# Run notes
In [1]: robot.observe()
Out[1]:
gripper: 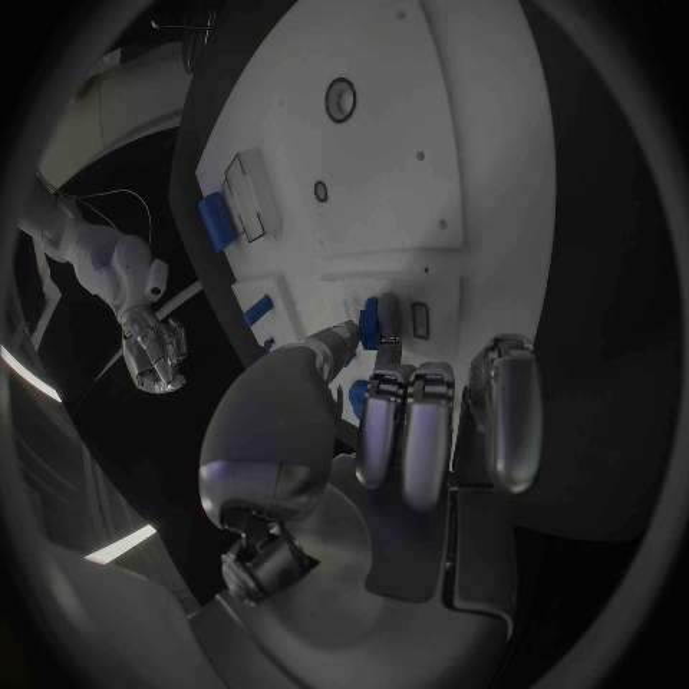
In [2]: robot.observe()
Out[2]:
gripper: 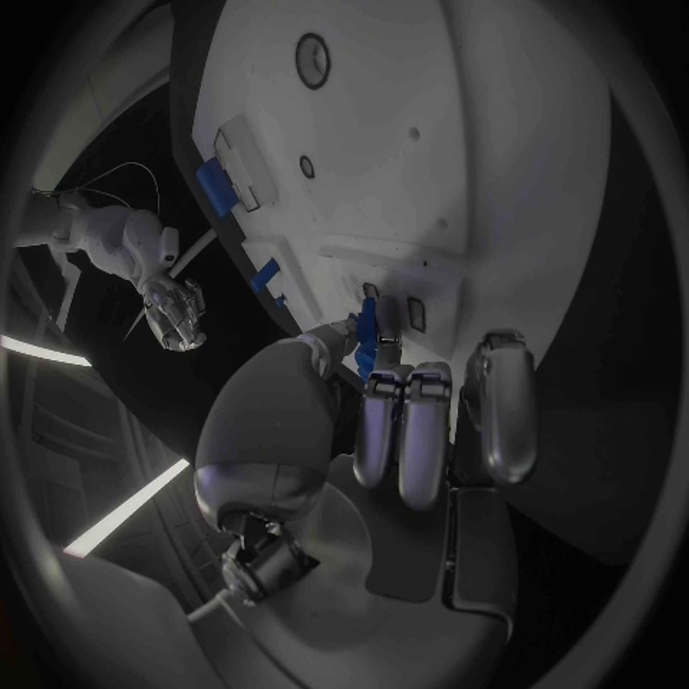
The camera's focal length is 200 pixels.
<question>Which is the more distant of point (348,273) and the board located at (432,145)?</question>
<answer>Point (348,273).</answer>
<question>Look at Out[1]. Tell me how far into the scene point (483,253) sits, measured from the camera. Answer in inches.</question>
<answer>Approx. 3.5 inches.</answer>
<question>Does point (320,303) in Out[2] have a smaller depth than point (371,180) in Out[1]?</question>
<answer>No.</answer>
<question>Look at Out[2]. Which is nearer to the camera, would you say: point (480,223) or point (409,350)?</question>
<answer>Point (480,223).</answer>
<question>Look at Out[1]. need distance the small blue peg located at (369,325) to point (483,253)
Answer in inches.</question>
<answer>Approx. 3.2 inches.</answer>
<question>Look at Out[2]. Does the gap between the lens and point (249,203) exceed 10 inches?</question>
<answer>No.</answer>
